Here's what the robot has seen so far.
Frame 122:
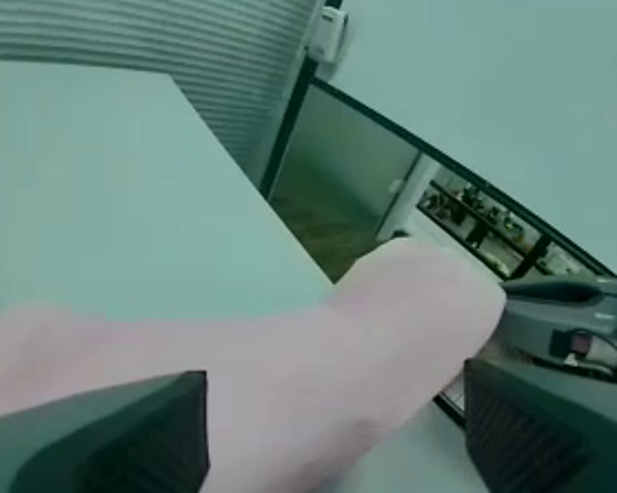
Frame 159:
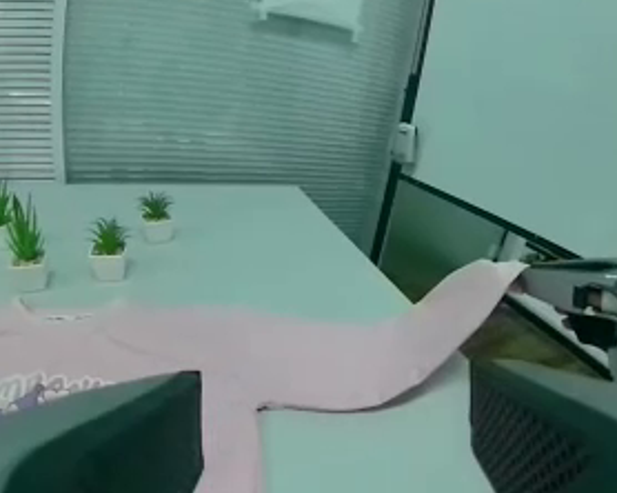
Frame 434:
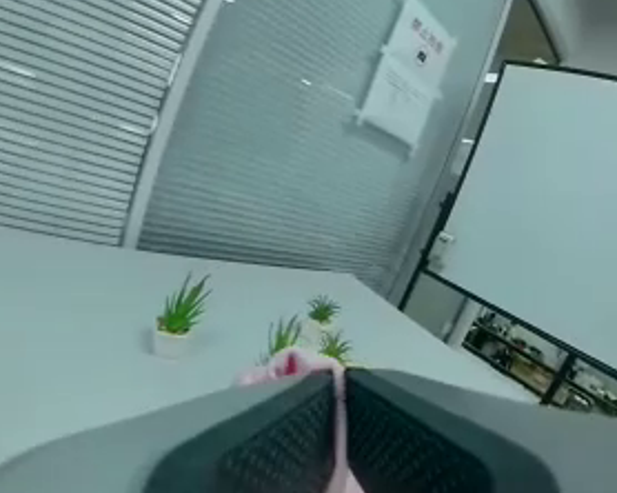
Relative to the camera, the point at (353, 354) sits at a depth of 65.4 cm.
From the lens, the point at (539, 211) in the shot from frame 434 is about 96.7 cm away.
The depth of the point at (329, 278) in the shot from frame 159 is 56.9 cm.
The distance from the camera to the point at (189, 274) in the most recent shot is 72.3 cm.
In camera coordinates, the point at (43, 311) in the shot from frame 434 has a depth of 42.4 cm.
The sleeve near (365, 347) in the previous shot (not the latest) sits 42.9 cm from the camera.
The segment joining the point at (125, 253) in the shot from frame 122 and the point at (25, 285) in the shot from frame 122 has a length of 8.0 cm.
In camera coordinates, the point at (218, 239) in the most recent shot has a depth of 92.2 cm.
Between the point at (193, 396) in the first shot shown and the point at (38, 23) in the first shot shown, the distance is 79.6 cm.
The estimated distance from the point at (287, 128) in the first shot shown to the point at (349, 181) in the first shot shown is 86.7 cm.
